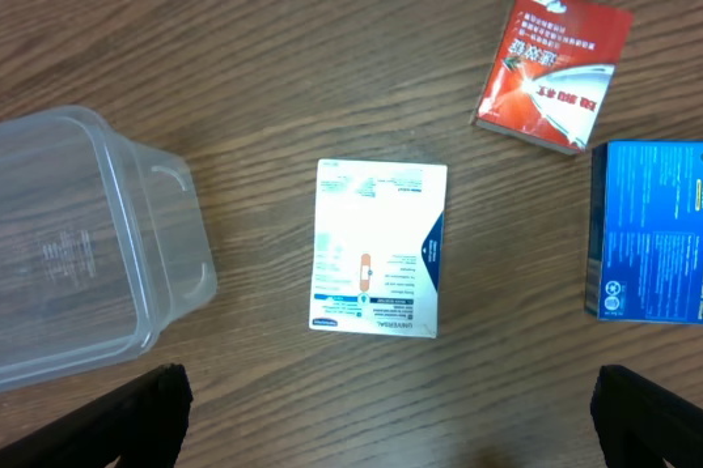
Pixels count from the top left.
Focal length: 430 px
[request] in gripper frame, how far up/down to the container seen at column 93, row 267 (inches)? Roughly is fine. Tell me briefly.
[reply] It's 3 inches down.
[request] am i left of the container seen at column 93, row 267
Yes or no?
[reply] No
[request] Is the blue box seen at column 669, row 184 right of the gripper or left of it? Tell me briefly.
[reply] right
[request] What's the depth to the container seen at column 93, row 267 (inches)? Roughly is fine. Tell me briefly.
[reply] I'd say 13 inches.
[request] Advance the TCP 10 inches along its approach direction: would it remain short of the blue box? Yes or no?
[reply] No
